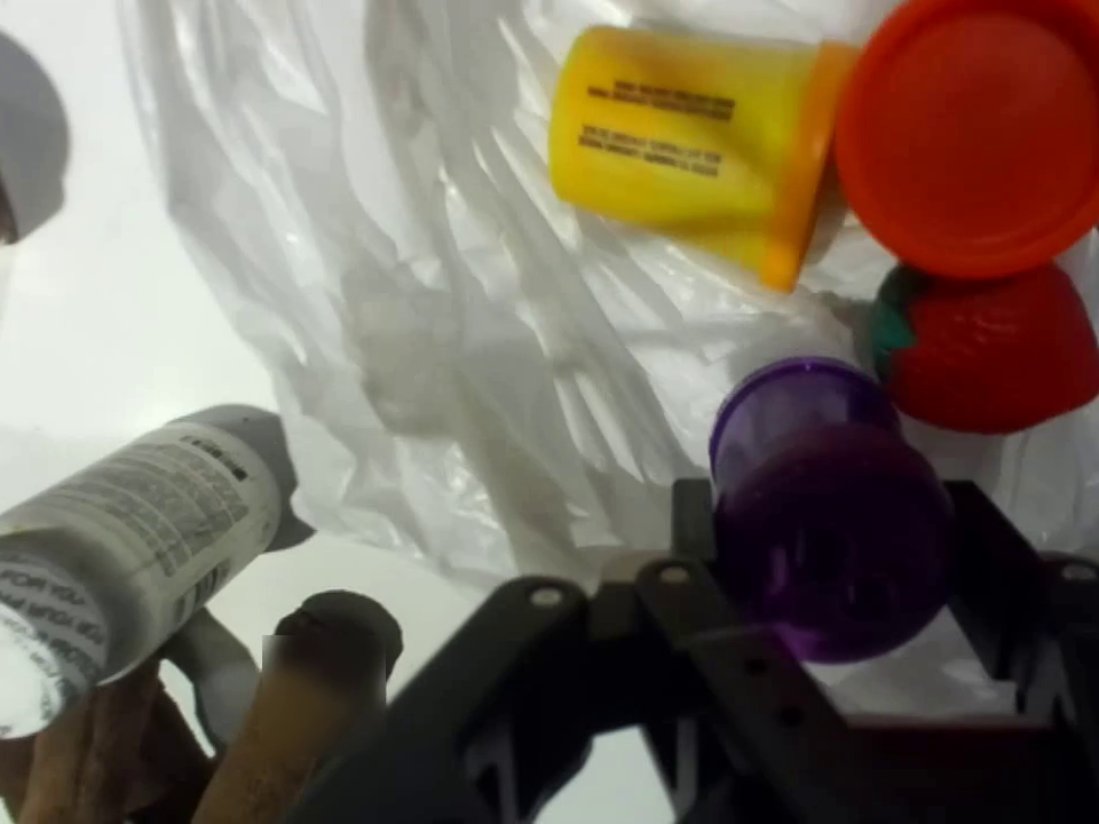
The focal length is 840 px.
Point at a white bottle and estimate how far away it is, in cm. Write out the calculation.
Pixel: (93, 568)
Endpoints: (53, 488), (159, 645)
Size in pixels = sqrt((159 - 53)^2 + (645 - 488)^2) = 189 px
True size: about 4.4 cm
Distance = focal length * true size / size in pixels = 840 * 4.4 / 189 = 19.6 cm
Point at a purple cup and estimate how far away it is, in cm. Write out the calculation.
Pixel: (831, 493)
Endpoints: (715, 517), (949, 501)
Size in pixels = sqrt((949 - 715)^2 + (517 - 501)^2) = 235 px
True size: about 3.9 cm
Distance = focal length * true size / size in pixels = 840 * 3.9 / 235 = 13.9 cm
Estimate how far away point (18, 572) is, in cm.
17.4
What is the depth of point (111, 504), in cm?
19.7
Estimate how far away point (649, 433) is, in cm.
20.5
